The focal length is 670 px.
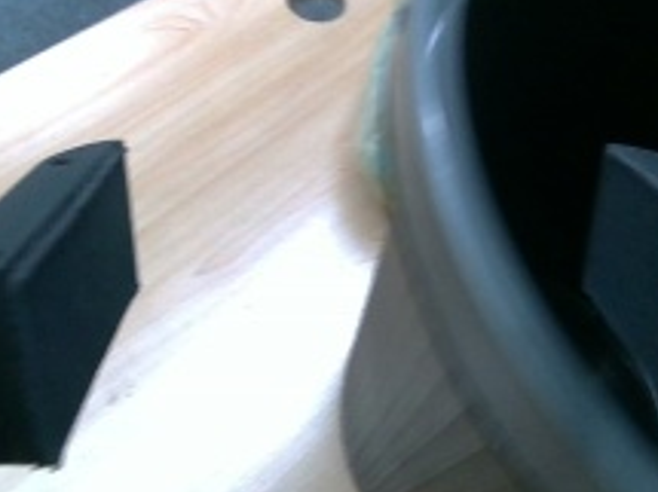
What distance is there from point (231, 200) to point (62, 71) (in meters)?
0.16

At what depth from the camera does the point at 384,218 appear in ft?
1.46

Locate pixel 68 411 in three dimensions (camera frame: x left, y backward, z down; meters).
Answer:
(0.033, -0.086, 0.021)

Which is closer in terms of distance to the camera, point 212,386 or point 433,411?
point 433,411

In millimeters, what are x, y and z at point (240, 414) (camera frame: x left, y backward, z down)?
(49, -375, 93)

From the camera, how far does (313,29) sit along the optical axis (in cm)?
51.7

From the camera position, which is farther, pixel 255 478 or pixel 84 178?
pixel 255 478

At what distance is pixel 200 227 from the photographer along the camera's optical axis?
0.42 metres

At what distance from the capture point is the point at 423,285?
0.14 m

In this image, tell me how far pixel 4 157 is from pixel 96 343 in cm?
38.9

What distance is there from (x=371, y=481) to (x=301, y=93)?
28.1cm

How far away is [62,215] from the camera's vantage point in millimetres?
85

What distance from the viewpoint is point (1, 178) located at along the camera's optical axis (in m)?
0.42

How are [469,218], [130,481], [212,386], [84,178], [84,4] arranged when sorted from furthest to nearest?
[84,4] > [212,386] > [130,481] > [469,218] > [84,178]

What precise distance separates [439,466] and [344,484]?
16.6 cm

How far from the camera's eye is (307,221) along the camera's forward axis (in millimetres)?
436

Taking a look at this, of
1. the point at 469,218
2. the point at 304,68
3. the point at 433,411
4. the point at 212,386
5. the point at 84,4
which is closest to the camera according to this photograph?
the point at 469,218

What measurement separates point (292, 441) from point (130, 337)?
0.11m

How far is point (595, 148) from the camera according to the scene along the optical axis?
28.4cm

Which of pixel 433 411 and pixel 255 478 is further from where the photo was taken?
pixel 255 478

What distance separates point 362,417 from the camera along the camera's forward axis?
0.996 ft

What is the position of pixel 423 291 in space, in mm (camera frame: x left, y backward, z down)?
(-19, -135, 9)

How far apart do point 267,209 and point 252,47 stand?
0.14 m
